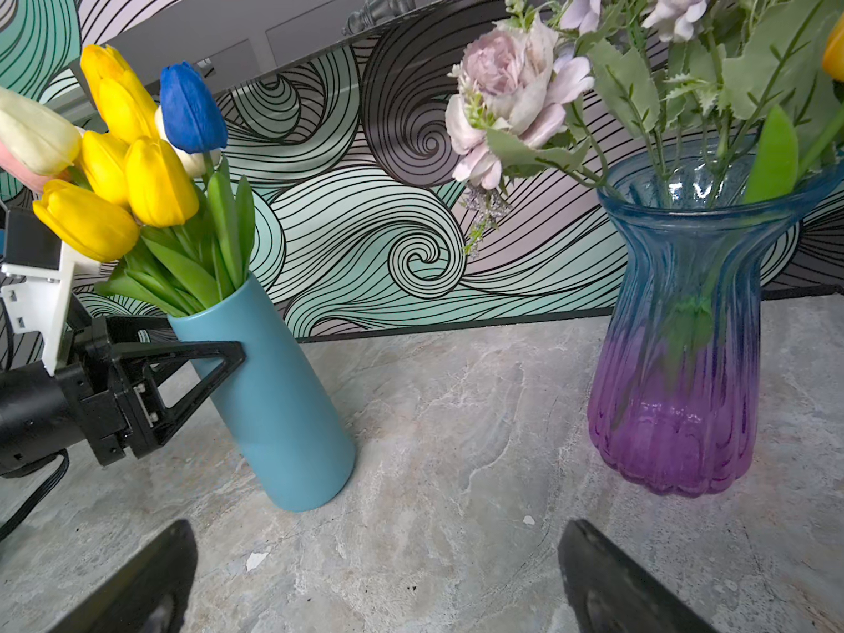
[request] To get the purple vase at (x=675, y=384) closer to the gripper, should someone slide it left or right in the camera image?
[reply] Left
[request] Would the camera flash's light be weaker by the time it reached the purple vase at (x=675, y=384) than at the broad green leaf at (x=771, y=178)?
[reply] Yes
[request] Which is nearer to bumping into the bottom border of the picture: the broad green leaf at (x=771, y=178) or the purple vase at (x=675, y=384)?
[reply] The purple vase
[request] Flicking between left and right images of a stereo camera here, which would appear to jump less: the broad green leaf at (x=771, y=178) or the purple vase at (x=675, y=384)?
[reply] The purple vase
[request] Is the pixel column number of the purple vase at (x=675, y=384) lower than that of the image's centre column?
[reply] No
[request] If a tool sweeps the small yellow tulip at (x=165, y=204) leftward in the camera image, does the small yellow tulip at (x=165, y=204) get closer to the broad green leaf at (x=771, y=178)?
[reply] No
